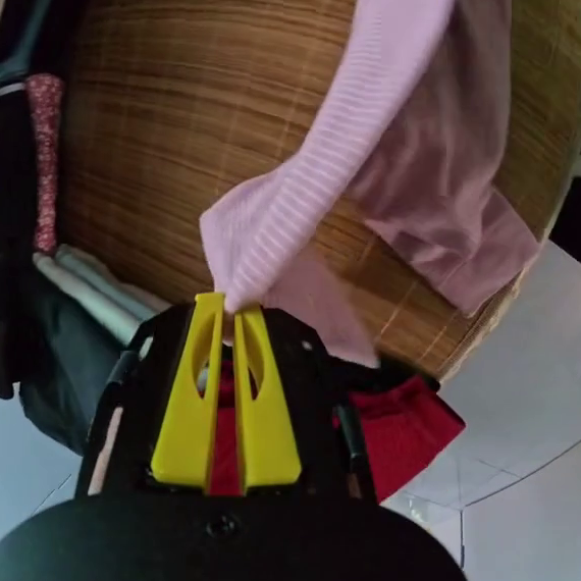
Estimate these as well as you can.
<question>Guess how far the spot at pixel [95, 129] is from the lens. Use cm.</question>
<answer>Roughly 38.3 cm.</answer>
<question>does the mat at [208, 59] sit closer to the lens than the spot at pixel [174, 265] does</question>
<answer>Yep.</answer>
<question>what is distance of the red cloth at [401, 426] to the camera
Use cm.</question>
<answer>Maybe 37.3 cm.</answer>
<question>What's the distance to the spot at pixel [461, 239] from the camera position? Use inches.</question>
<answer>I'd say 13.5 in.</answer>
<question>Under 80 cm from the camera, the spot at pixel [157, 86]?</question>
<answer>Yep.</answer>
